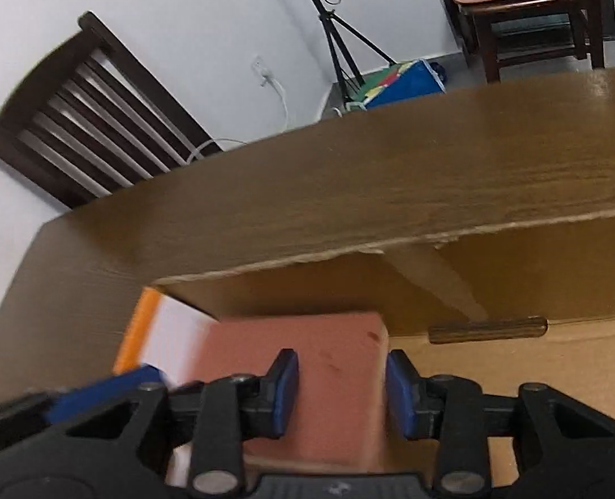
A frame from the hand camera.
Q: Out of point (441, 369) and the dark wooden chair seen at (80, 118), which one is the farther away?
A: the dark wooden chair seen at (80, 118)
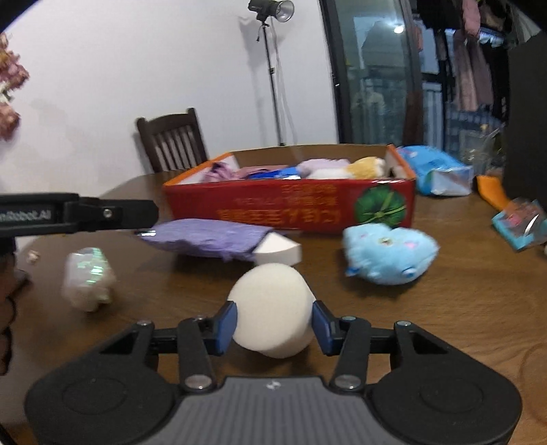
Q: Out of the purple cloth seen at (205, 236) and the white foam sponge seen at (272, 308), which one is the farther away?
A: the purple cloth
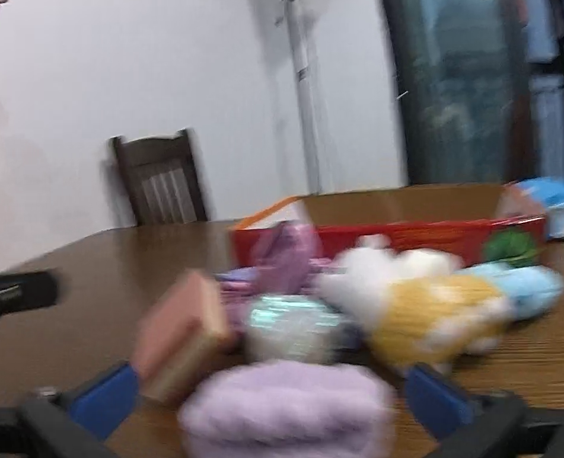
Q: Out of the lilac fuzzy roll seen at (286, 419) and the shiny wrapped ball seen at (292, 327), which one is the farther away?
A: the shiny wrapped ball
